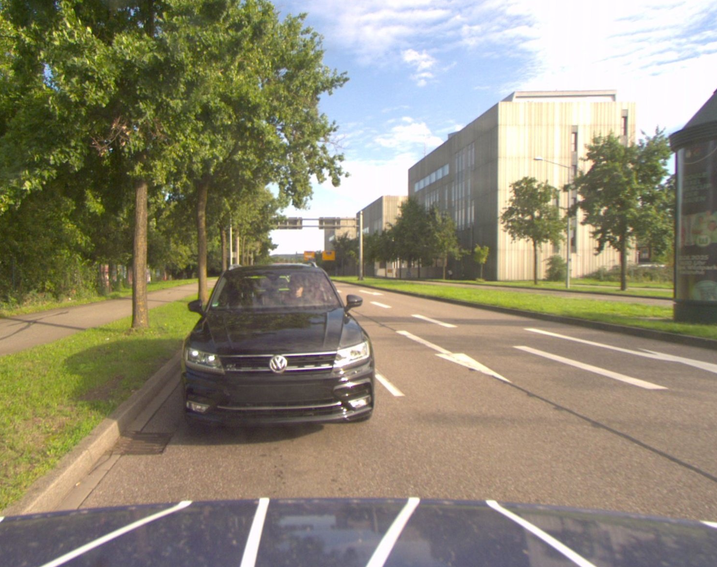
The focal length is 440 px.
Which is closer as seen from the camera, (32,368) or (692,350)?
(32,368)

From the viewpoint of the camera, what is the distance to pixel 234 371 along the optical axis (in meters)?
3.56

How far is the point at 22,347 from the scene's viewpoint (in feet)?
25.8

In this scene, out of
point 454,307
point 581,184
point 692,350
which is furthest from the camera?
point 581,184

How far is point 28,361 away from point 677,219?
14.3 meters

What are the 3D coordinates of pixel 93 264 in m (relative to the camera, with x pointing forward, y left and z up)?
(21.46, 14.36, 1.03)

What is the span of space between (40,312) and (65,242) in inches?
125

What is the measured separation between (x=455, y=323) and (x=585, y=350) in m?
4.30

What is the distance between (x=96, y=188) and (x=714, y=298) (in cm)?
1496

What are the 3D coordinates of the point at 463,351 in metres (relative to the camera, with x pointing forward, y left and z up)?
(9.32, -1.89, -1.31)

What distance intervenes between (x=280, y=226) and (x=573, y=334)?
35539 mm

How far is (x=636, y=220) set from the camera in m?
31.2

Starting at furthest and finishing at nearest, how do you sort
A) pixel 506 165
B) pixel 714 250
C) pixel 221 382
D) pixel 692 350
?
1. pixel 506 165
2. pixel 714 250
3. pixel 692 350
4. pixel 221 382

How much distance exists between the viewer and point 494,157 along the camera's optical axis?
6424 centimetres

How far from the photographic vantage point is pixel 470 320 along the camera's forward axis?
561 inches

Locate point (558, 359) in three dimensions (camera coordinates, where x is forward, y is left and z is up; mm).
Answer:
(8585, -3276, -1305)

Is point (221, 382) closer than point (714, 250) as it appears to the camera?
Yes

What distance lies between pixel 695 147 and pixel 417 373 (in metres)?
8.63

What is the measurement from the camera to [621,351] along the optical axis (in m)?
9.43

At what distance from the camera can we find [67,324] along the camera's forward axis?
11.1m

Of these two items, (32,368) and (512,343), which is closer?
(32,368)

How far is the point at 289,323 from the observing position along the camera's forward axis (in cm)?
467

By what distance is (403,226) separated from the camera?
68.9m
